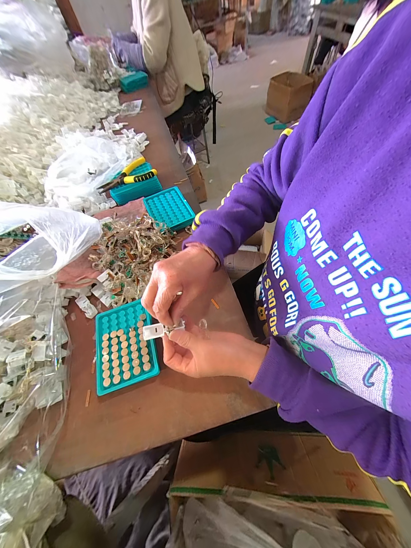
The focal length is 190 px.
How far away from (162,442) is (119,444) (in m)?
0.06

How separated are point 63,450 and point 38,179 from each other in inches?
27.28

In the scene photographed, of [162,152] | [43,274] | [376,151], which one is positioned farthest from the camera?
[162,152]

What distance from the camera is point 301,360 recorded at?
24.5 cm

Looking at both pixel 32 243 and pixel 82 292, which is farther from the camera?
pixel 82 292

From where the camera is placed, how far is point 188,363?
0.837 feet

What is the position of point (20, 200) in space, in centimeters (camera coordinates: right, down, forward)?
(-53.5, -21.3, 53.9)

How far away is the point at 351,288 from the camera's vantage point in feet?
0.58

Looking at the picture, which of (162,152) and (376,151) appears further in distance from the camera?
(162,152)

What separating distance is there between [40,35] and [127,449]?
4.497 feet

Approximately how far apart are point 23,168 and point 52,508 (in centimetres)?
80.0

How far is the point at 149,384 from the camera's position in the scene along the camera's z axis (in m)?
0.29

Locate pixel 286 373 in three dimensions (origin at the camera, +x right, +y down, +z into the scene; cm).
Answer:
(10.1, 12.4, 23.1)

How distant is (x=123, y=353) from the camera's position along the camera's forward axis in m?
0.30

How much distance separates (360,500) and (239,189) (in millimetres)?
615

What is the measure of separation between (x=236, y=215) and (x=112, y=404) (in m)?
0.34

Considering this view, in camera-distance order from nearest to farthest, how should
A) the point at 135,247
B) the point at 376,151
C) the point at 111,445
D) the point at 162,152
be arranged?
the point at 376,151 < the point at 111,445 < the point at 135,247 < the point at 162,152

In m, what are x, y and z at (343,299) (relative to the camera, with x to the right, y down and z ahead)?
(0.136, 0.025, 0.183)

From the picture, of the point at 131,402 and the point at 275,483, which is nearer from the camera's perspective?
the point at 131,402

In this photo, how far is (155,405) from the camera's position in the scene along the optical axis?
10.82 inches

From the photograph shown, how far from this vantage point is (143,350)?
0.29m

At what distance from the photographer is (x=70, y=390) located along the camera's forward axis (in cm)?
29.7

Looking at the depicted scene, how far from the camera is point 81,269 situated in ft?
1.21
